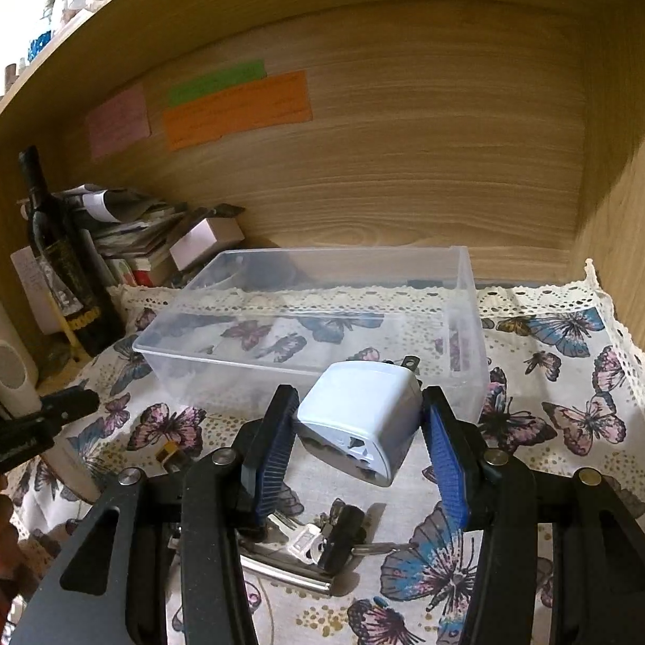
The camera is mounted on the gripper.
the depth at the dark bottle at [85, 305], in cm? around 29.7 centimeters
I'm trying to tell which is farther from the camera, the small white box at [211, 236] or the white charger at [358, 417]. the small white box
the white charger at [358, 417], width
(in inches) around 1.5 inches
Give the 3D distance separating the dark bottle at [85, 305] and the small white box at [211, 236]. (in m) around 0.189 meters
